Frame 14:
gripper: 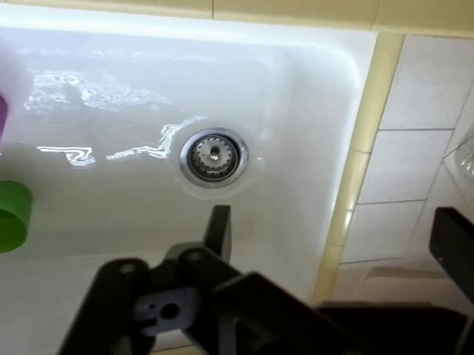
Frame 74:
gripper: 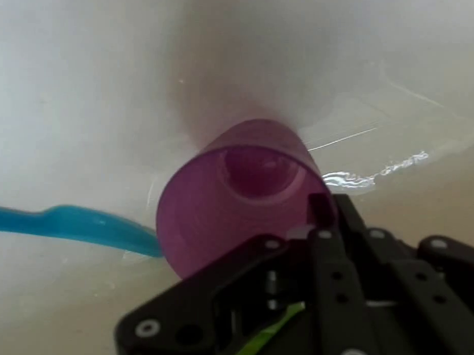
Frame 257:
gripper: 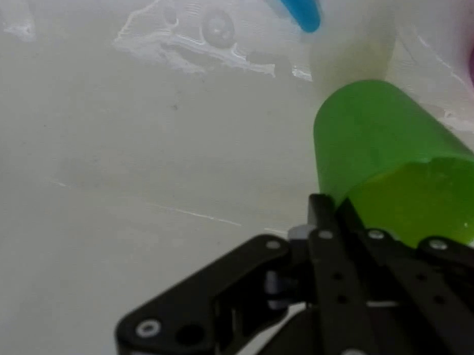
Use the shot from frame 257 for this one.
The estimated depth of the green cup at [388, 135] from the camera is 16cm.
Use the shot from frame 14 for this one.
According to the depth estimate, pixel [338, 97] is 46cm from the camera.
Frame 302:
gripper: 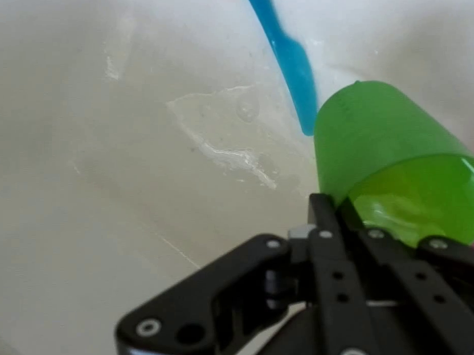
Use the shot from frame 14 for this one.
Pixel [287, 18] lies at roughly 34cm from the camera.
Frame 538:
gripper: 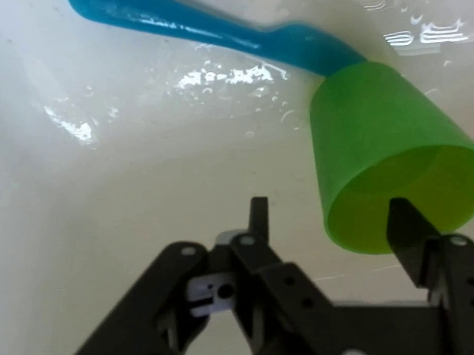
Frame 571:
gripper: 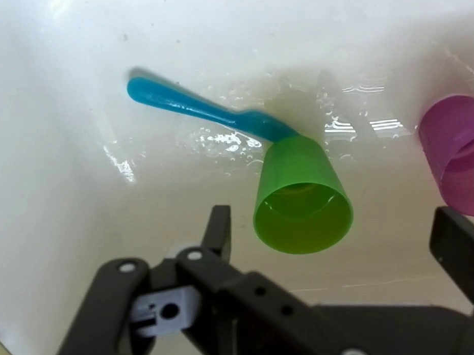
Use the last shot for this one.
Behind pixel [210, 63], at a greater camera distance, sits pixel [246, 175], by 6cm.
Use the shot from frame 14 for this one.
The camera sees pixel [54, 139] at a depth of 54cm.
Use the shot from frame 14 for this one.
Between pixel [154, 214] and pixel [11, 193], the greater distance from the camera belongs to pixel [154, 214].
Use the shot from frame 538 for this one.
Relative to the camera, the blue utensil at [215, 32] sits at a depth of 19cm.
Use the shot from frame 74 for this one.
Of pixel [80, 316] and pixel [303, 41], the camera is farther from pixel [80, 316].
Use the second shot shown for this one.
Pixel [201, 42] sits 20cm from the camera.
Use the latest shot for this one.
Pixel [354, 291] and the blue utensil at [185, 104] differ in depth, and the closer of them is the blue utensil at [185, 104].
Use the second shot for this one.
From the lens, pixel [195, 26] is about 20cm away.
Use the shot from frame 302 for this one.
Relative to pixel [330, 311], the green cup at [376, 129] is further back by 8cm.
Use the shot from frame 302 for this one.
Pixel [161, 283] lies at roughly 37cm from the camera.
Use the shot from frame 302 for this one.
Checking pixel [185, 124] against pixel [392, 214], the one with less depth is pixel [392, 214].
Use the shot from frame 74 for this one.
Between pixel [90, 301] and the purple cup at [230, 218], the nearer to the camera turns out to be the purple cup at [230, 218].
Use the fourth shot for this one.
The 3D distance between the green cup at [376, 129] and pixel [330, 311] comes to 11cm.
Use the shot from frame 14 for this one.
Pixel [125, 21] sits 34cm from the camera.
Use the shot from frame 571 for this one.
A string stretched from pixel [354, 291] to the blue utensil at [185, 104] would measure 29cm.
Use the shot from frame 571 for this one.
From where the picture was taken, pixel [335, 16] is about 28cm away.
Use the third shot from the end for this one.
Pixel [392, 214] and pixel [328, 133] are 6cm apart.
